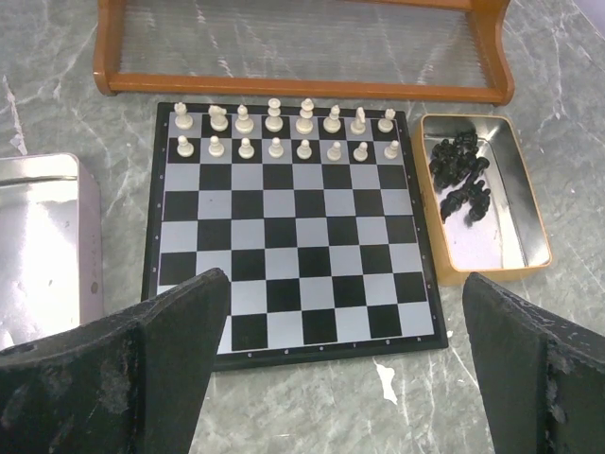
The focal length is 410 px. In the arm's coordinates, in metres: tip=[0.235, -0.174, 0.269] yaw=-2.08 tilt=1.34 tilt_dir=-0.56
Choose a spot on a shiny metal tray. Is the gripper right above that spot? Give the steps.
Shiny metal tray: at (32, 292)
Where the gripper would land: (296, 363)
Error right in the image ~ -0.236 m
Error up in the image ~ 0.051 m
Image right, in the arm's axes = (cos(yaw), sin(yaw)) = (cos(-2.08), sin(-2.08)) = (-0.487, -0.873)
Image up, in the arm's axes = (-sin(yaw), cos(yaw)) = (0.873, -0.487)
Move = error right * image right + error up * image up = -0.236 * (-0.487, -0.873) + 0.051 * (0.873, -0.487) = (0.159, 0.181) m
Target = tip + move = (0.235, -0.174) + (0.159, 0.181) = (0.394, 0.007) m
Distance to move = sqrt(0.159**2 + 0.181**2) = 0.241 m
Lined up (within 0.02 m)? 0.241 >= 0.02, so no
